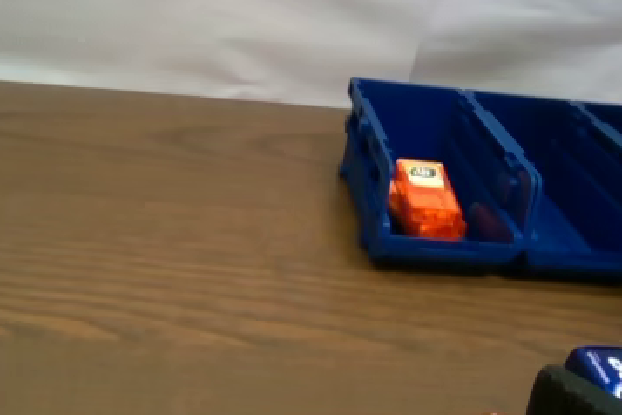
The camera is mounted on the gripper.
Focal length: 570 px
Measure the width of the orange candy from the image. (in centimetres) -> 4.6 centimeters
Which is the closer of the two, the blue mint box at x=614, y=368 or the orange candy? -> the blue mint box
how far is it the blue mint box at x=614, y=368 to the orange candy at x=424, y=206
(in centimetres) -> 14.3 centimeters
